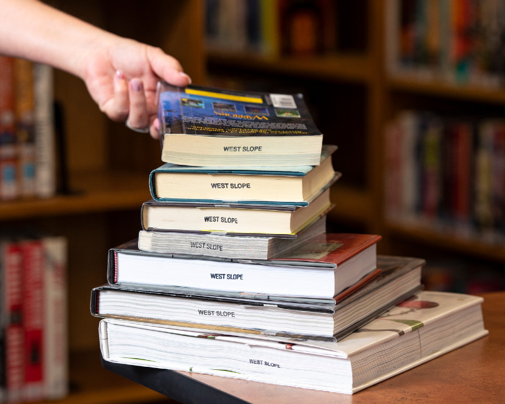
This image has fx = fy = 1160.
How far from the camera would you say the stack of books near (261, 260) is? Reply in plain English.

887 millimetres or so.

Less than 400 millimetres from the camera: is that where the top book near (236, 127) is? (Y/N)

N.

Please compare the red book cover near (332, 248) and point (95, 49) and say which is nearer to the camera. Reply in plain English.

Should be the red book cover near (332, 248).

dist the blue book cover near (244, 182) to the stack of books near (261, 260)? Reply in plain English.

It's about 67 millimetres.

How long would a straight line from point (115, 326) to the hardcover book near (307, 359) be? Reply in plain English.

~173 millimetres

